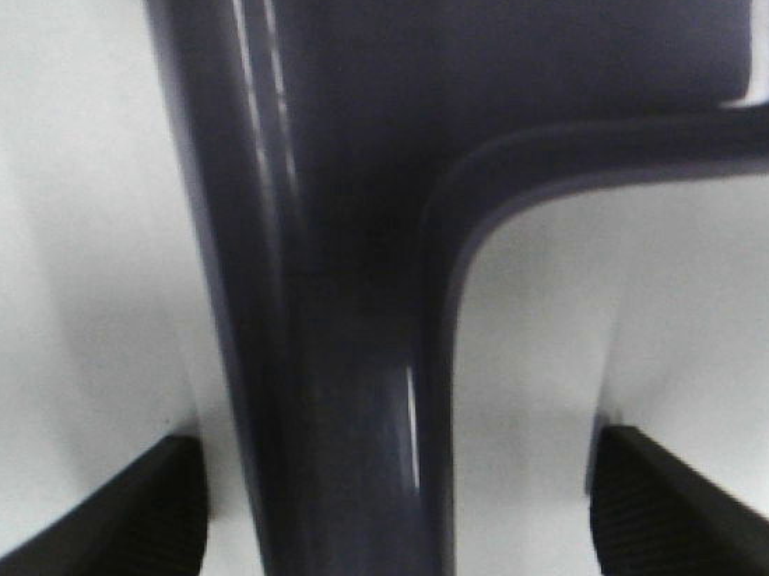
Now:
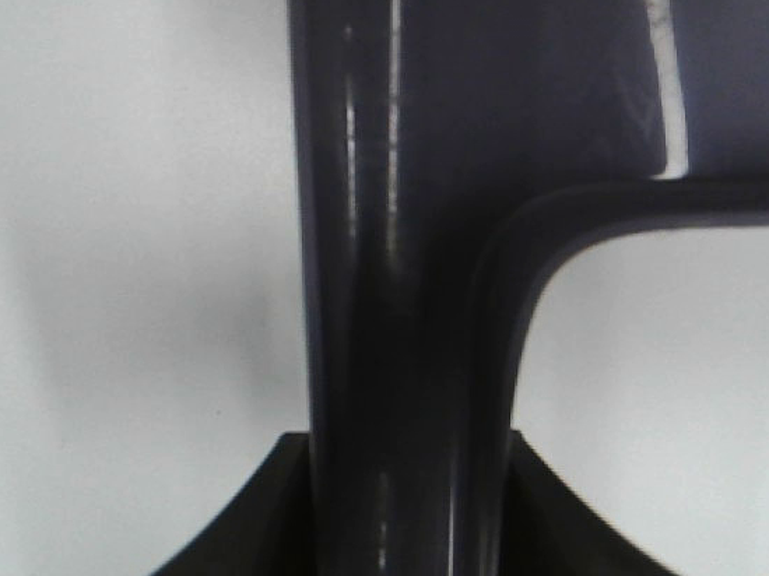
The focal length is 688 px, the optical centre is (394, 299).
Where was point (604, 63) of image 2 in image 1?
out of view
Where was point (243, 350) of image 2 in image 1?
[189, 352]
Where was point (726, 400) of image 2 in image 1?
out of view
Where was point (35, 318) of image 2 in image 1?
out of view
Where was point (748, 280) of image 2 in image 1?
out of view
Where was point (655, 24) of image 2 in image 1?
out of view
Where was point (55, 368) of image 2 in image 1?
out of view
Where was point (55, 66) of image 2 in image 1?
out of view
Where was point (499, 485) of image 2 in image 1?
on the gripper
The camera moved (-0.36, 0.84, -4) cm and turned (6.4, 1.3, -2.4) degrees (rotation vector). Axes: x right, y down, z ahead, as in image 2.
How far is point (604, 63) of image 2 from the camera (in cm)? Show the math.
Match in image 1: out of view, so can't triangulate
Depth by eye: about 12.9 cm
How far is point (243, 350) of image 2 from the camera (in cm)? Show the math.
Match in image 1: (189, 352)
Lens distortion: small
Corrected for the turn = (189, 352) rotated by (-6.4, -1.3, 2.4) degrees = (165, 422)
Disparity in x = 165 - 243 = -78 px
Pixels from centre = 165 - 394 = -229 px
Depth = (focal length * move right - pixels from centre * move ahead) / disparity = (688 * (-0.36) - (-229) * (-4)) / (-78) = (-247.68 - 916) / (-78) = -1163.68 / (-78) = 14.9 cm
